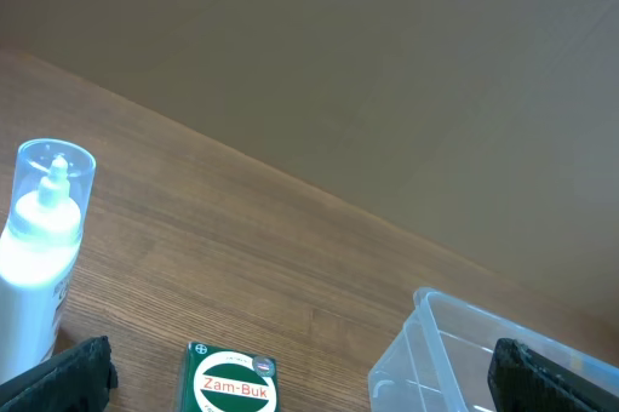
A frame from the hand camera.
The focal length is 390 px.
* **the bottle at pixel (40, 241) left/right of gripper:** Left
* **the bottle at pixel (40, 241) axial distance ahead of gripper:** 2.7 inches
